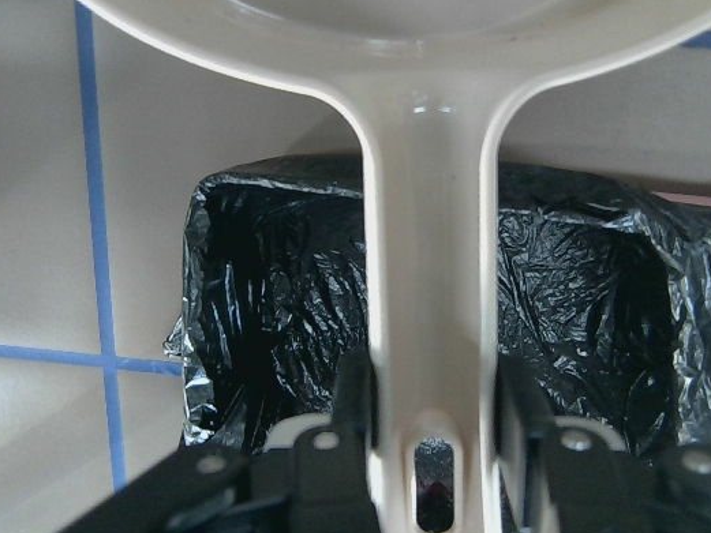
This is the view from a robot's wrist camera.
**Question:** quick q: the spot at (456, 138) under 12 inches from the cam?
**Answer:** Yes

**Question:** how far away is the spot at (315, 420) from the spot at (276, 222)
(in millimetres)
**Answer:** Straight line: 255 millimetres.

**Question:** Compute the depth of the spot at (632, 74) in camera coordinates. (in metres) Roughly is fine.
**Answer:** I'd say 0.34 metres.

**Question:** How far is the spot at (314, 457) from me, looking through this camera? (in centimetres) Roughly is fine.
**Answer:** Around 10 centimetres.

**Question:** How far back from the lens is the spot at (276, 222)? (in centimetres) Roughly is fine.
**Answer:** Maybe 36 centimetres.

